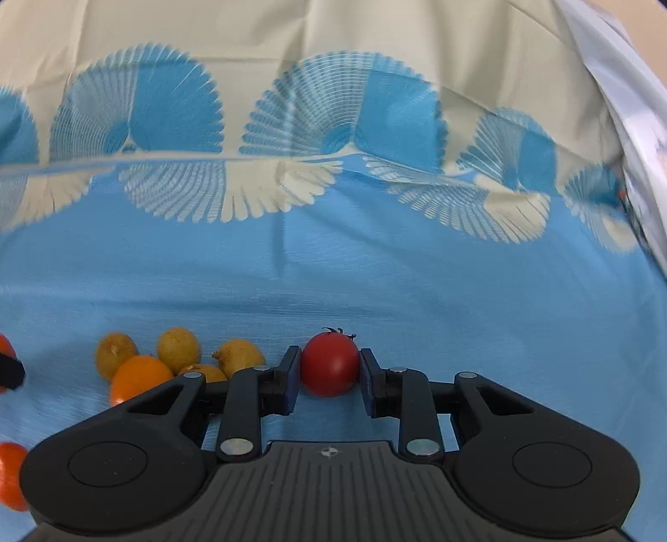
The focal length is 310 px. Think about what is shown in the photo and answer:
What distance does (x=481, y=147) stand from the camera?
1.281 ft

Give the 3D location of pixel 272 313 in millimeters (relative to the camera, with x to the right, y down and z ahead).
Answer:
(-36, 25, 186)

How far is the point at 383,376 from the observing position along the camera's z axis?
3.94 inches

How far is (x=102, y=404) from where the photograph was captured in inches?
4.79

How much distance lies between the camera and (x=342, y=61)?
1.074ft

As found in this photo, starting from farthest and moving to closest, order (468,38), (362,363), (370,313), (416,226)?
(468,38), (416,226), (370,313), (362,363)

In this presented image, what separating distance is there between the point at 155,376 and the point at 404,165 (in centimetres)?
36.3

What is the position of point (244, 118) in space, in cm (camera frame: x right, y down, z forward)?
(-10.8, -18.7, 34.5)

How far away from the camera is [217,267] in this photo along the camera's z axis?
212 millimetres

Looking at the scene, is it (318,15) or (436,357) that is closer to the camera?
(436,357)

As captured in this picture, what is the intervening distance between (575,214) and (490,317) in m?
0.319

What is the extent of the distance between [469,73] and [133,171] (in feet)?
1.482

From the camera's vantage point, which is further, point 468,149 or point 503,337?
point 468,149

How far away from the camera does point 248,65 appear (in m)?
0.315

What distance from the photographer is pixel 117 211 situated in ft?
0.837

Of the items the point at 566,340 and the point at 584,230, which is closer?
the point at 566,340

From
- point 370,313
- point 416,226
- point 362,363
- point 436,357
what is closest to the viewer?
point 362,363

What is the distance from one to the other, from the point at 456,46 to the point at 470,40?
33mm

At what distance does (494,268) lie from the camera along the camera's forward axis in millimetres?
254

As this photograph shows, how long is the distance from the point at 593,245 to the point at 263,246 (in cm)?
41.6

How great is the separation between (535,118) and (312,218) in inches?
17.11

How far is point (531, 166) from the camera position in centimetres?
44.1

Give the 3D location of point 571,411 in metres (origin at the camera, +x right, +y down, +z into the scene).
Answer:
(0.156, 0.090, 0.147)
